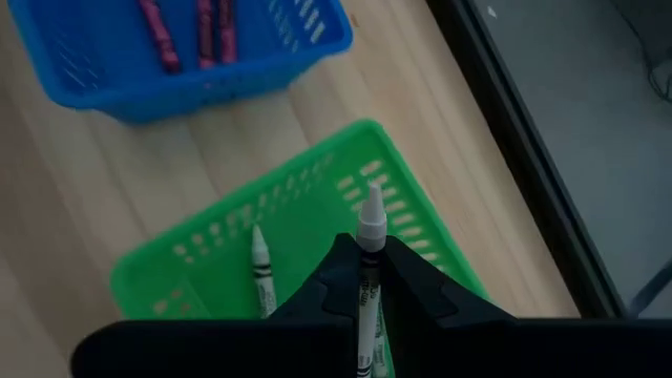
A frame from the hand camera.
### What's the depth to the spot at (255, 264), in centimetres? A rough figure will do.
16 cm

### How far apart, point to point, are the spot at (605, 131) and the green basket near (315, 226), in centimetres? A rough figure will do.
145 cm

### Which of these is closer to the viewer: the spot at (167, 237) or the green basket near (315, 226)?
the spot at (167, 237)

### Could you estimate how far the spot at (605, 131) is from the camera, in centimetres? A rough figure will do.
123 cm

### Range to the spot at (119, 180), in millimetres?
157 mm

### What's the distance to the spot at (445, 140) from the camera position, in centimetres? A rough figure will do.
23 cm

